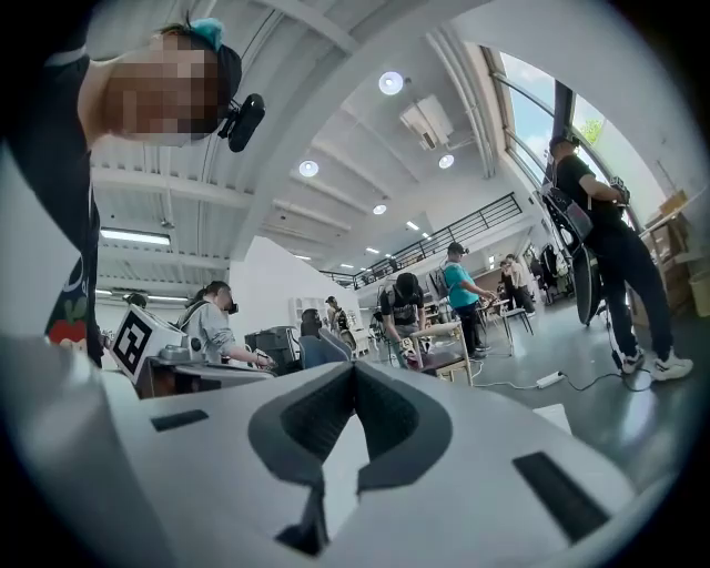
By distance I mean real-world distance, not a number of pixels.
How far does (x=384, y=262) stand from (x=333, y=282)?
11.136 ft

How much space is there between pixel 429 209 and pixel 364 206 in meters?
2.761

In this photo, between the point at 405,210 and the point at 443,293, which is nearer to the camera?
the point at 443,293

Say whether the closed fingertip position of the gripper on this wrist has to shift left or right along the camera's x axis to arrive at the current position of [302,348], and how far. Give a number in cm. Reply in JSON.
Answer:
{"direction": "left", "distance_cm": 47.8}

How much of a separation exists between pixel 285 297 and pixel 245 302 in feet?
3.309

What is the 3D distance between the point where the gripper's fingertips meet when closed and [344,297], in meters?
5.437

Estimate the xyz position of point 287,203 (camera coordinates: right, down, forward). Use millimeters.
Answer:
(-2529, -3002, 5882)

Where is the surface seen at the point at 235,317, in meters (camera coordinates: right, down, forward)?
(-2.064, 0.647, 2.547)

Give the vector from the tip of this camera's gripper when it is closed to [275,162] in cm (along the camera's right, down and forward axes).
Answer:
(-74.1, -119.8, 122.0)

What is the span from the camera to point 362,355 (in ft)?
15.774

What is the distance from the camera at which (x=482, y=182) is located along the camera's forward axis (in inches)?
174.40

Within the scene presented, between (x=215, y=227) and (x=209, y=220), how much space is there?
197mm

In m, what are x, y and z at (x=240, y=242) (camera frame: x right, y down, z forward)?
(-1.758, -0.602, 2.274)

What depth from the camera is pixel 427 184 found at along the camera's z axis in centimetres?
577.9

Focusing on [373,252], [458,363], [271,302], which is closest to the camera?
[458,363]

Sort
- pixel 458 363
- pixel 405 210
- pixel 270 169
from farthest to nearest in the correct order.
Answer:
pixel 405 210 → pixel 270 169 → pixel 458 363

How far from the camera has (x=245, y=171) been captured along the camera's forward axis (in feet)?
4.819

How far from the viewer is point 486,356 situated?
172.4cm

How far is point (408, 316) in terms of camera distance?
5.027 ft

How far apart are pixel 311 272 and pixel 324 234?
3.972 meters

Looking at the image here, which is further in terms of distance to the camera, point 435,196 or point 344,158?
point 435,196

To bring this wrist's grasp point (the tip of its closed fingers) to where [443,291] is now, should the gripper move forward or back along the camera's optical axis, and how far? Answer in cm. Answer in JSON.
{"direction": "forward", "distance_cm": 209.9}

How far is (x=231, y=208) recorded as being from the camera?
1.868m

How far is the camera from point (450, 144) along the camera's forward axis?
12.200ft

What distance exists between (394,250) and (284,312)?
667.7 cm

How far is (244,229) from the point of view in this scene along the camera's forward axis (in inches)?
80.33

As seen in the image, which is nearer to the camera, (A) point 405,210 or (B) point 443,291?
(B) point 443,291
